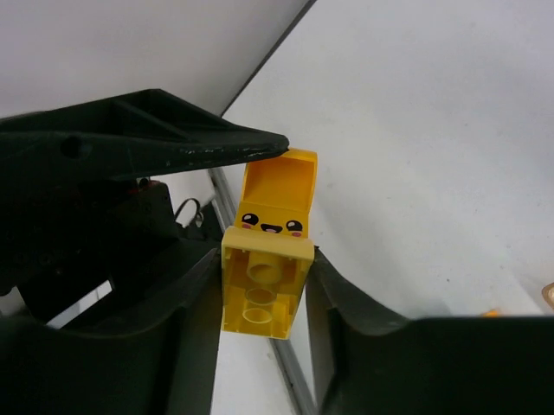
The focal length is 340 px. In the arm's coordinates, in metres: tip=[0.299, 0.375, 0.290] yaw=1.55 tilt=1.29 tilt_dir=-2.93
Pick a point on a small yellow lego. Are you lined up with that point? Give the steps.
Small yellow lego: at (268, 248)
Spot straight below the gripper: (441, 292)
Gap right in the picture ≈ 0.017 m (as if seen from straight overhead; perspective puts the point's pixel left of the landing spot)
Gap up in the picture ≈ -0.003 m
Picture right, in the arm's axes = (cos(yaw), sin(yaw)) = (cos(1.55), sin(1.55)) = (0.021, 1.000)
Picture up, in the arm's axes = (-sin(yaw), cos(yaw)) = (-1.000, 0.021)
Move = gap right · picture right + gap up · picture up = 0.017 · (0.021, 1.000) + (-0.003) · (-1.000, 0.021) = (0.003, 0.017) m
New position = tip + move = (0.299, 0.375) + (0.003, 0.017) = (0.302, 0.392) m
Length of the move = √(0.003² + 0.017²) = 0.017 m
Lined up (within 0.02 m)? 0.017 < 0.02, so yes
